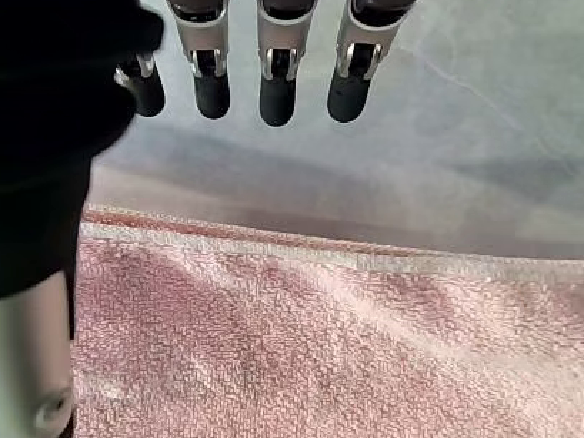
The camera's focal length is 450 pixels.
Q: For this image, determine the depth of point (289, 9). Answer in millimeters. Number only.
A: 125
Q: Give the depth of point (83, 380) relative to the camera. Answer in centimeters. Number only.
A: 22.8
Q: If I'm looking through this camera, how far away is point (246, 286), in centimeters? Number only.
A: 23.5
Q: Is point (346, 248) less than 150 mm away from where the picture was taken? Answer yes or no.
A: No.
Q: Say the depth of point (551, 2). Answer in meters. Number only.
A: 0.245
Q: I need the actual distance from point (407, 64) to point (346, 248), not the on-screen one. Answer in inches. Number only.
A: 4.3
